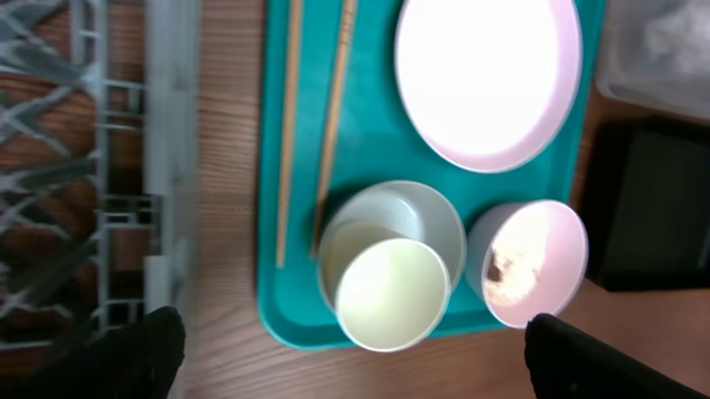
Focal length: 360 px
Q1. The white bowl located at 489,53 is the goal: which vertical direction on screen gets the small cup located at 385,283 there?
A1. Up.

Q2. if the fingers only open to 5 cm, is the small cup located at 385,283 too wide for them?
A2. Yep.

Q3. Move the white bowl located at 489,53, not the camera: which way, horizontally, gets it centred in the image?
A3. Left.

